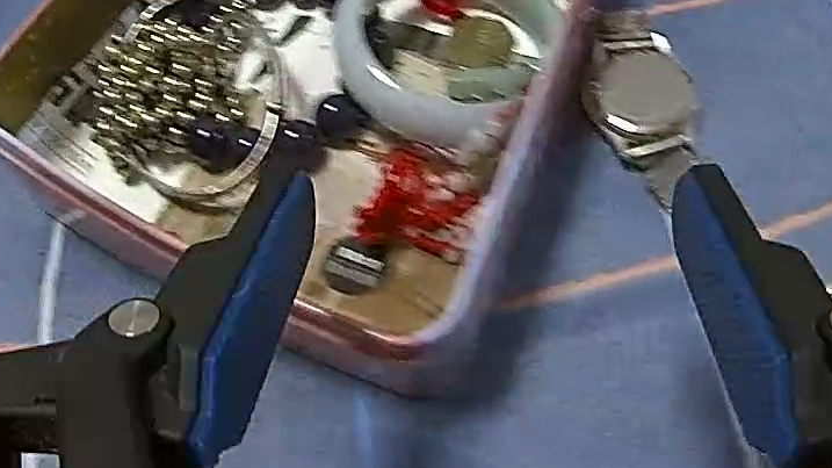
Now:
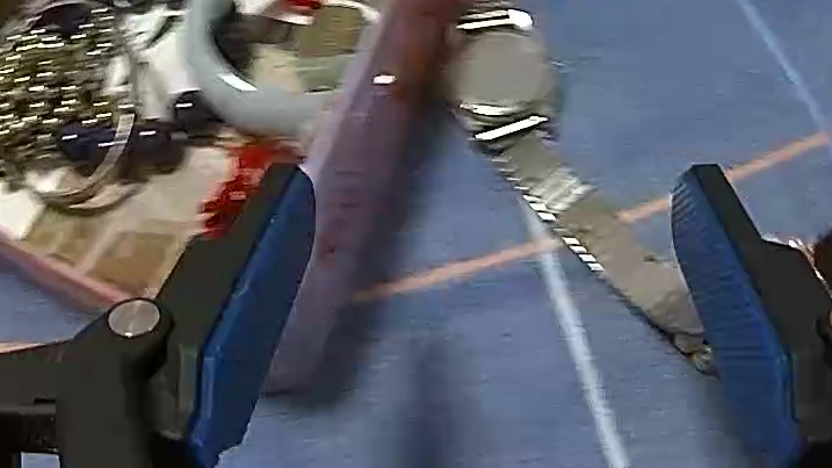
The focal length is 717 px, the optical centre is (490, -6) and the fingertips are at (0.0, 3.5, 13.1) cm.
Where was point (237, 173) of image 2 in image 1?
[385, 179]
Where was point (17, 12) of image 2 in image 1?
out of view
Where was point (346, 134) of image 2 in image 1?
[533, 145]
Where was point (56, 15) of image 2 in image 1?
[185, 6]
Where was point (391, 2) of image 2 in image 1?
[562, 19]
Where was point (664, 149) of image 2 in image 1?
[794, 175]
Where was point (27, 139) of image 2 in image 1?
[157, 132]
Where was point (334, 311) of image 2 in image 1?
[483, 318]
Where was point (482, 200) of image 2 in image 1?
[629, 214]
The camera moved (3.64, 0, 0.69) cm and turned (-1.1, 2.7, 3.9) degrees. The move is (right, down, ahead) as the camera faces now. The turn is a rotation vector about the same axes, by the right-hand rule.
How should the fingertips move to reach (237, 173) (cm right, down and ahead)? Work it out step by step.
Same point in image 1: (385, 179)
Lens distortion: too large to triangulate
Estimated depth ≈ 18.5 cm
Right of the camera ≈ -7.0 cm
Down from the camera ≈ 4.9 cm
From the fingertips = (right, down, depth) - fingertips = (-7.0, 4.9, 18.5) - (0.0, 3.5, 13.1) = (-7.0, 1.4, 5.4) cm
Between the fingers? no
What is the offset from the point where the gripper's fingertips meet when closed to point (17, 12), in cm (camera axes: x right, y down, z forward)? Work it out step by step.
Same point in image 1: out of view, so can't triangulate
Estimated depth ≈ 22.1 cm
Right of the camera ≈ -17.3 cm
Down from the camera ≈ 0.6 cm
From the fingertips = (right, down, depth) - fingertips = (-17.3, 0.6, 22.1) - (0.0, 3.5, 13.1) = (-17.3, -2.9, 9.0) cm
Between the fingers? no
